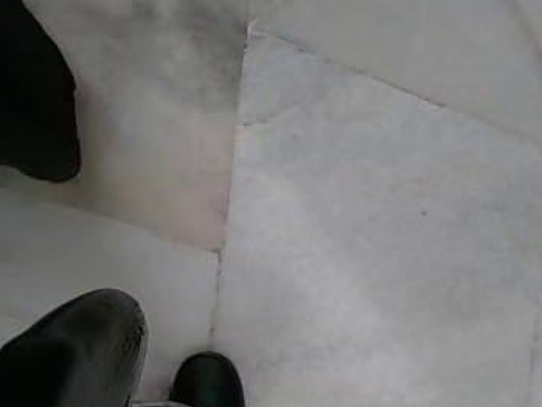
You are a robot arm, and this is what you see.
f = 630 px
camera-to-marble floor at (381, 199) distance (millimetres) = 633
point (194, 283) observed depth (millimetres) = 620
camera depth of point (142, 221) (millimetres) = 625
